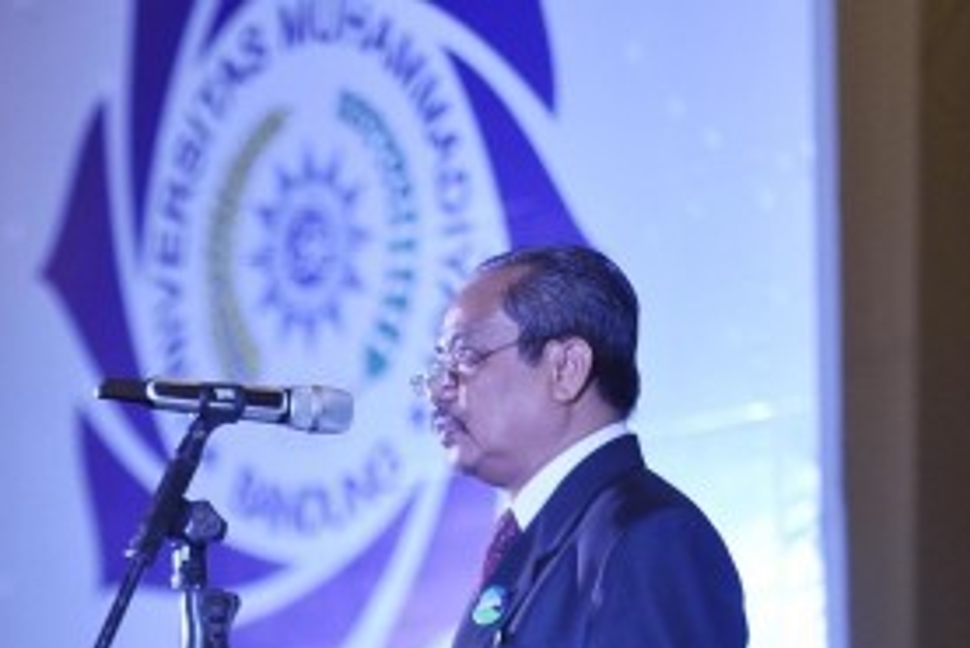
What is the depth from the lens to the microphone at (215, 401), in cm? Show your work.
Edge pixels: (97, 397), (353, 407)
Physical span parallel to the image plane ≈ 28.9 cm
Span in the image = sqrt((353 - 97)^2 + (407 - 397)^2) = 256 px
Focal length ≈ 5260 px
Distance = focal length * physical span / span in the image = 5260 * 28.9 / 256 = 593.8 cm
